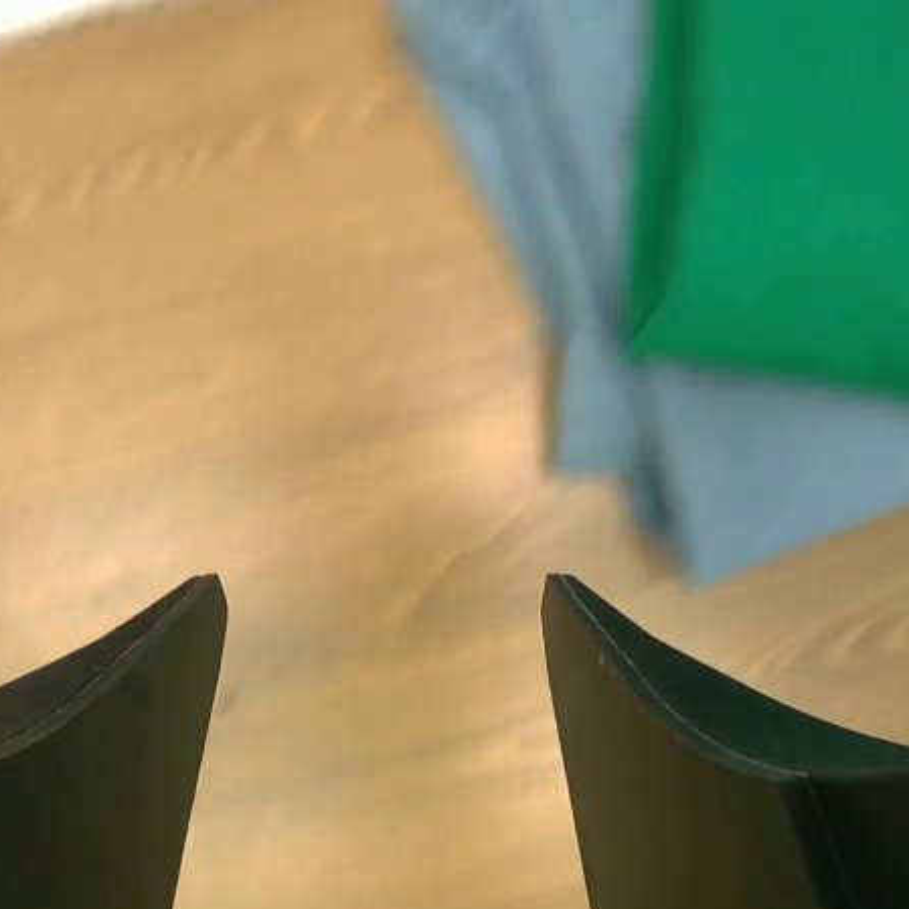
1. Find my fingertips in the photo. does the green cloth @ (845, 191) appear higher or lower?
higher
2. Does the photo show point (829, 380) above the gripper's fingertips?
yes
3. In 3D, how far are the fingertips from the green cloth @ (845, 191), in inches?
7.6 in
